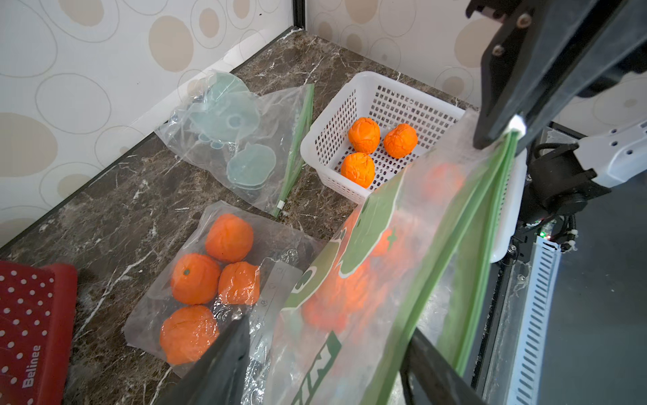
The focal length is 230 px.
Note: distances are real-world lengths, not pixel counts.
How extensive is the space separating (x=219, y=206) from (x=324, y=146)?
218mm

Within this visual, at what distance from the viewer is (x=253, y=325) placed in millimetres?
359

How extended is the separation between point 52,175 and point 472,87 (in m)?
1.002

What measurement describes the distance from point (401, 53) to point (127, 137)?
759 millimetres

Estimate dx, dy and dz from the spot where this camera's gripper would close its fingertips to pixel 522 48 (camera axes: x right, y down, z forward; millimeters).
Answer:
(99, -121, 16)

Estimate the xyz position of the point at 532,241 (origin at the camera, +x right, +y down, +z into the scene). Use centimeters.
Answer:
(40.5, 7.1, 43.2)

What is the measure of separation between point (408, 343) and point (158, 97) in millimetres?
683

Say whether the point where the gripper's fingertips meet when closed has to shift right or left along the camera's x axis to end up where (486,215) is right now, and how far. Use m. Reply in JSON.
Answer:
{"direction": "right", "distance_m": 0.071}

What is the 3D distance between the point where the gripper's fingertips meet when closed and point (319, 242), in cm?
32.9

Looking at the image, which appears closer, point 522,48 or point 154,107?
point 522,48

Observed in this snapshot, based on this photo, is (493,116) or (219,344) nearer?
(219,344)

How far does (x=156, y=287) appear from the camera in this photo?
0.346 m

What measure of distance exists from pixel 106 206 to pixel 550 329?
32.33 inches

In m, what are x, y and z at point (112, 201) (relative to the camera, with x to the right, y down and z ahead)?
(-0.411, 0.000, 0.445)

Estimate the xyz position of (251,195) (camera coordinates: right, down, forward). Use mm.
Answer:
(-137, -11, 449)

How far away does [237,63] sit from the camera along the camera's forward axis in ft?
2.190

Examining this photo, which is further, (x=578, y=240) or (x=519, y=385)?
(x=578, y=240)

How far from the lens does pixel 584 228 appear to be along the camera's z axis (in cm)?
45.1

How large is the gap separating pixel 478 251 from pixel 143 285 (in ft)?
1.566

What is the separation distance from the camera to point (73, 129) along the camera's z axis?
1.430 feet

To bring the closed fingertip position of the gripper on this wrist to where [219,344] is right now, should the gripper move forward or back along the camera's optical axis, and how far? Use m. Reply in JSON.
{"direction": "back", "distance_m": 0.018}

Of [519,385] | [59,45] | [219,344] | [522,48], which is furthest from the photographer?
[59,45]

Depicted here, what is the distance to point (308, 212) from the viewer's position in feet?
1.478

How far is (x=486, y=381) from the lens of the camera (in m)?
0.337

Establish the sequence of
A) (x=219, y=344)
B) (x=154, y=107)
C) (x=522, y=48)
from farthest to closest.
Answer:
1. (x=154, y=107)
2. (x=522, y=48)
3. (x=219, y=344)

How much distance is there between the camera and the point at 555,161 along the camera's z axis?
359 millimetres

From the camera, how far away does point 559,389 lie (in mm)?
336
